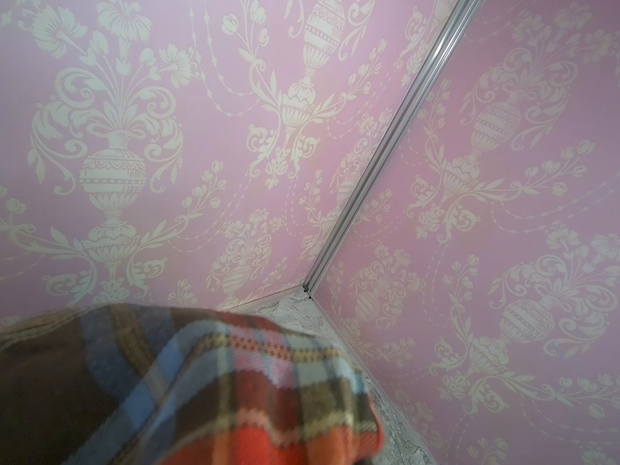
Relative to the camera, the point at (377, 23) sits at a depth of 496 millimeters.
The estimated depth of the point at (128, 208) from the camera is 436 millimeters.
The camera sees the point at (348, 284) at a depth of 905 millimeters.
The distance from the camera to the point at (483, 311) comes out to 635 millimeters.
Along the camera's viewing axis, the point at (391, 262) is 789 millimeters out.
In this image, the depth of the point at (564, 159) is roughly 512 millimeters.
